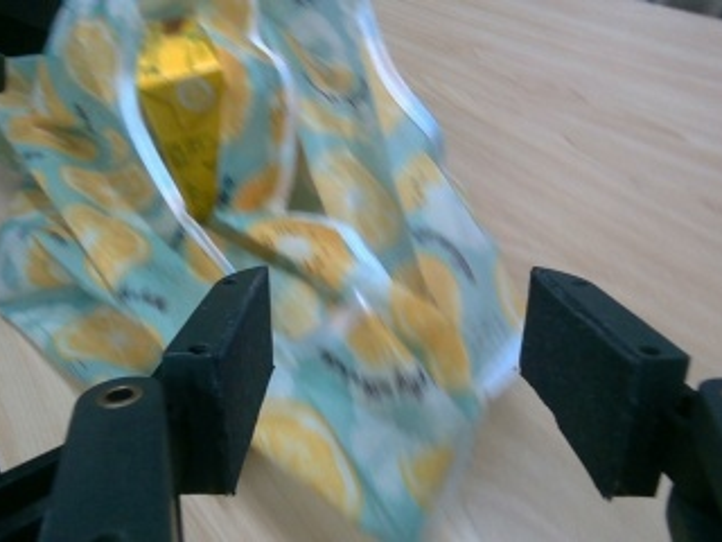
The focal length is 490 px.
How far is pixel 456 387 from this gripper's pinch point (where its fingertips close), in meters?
0.07

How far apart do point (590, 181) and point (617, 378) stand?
0.26 m

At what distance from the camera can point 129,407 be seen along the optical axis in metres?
0.06

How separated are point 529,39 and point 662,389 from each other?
0.43 m

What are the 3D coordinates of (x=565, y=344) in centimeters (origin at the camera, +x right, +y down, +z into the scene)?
(3.6, 1.3, 8.7)

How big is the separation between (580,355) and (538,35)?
42.9 cm

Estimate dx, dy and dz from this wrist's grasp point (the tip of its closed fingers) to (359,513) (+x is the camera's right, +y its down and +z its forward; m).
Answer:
(-0.008, 0.074, 0.050)

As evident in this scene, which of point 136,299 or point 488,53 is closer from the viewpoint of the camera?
point 136,299

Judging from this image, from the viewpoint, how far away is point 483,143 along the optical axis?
0.33 meters

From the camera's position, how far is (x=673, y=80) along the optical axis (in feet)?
1.20

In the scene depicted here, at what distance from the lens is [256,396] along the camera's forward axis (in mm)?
89

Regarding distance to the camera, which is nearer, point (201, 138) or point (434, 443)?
point (434, 443)

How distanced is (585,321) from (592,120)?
30.8 cm

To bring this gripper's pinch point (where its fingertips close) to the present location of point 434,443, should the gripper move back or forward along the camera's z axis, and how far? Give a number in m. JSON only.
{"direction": "forward", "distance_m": 0.056}

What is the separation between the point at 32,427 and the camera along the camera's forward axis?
215mm

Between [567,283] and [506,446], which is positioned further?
[506,446]

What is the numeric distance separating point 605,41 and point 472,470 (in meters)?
0.39

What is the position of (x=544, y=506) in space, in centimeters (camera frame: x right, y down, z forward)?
(6.8, 8.7, 18.1)

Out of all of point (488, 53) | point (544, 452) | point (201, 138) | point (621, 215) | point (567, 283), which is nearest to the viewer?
point (567, 283)

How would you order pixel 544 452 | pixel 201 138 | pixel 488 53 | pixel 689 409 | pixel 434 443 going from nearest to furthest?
pixel 689 409
pixel 434 443
pixel 544 452
pixel 201 138
pixel 488 53

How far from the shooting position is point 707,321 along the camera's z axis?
22.8cm

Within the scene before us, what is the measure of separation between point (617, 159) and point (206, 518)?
0.994 ft

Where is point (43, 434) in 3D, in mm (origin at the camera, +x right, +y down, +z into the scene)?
(-139, 72, 212)

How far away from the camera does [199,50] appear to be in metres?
0.21

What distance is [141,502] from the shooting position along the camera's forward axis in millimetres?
50

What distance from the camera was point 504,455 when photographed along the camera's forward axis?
195mm

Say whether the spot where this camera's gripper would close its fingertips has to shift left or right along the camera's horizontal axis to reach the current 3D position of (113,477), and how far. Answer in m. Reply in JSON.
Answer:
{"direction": "left", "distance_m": 0.035}
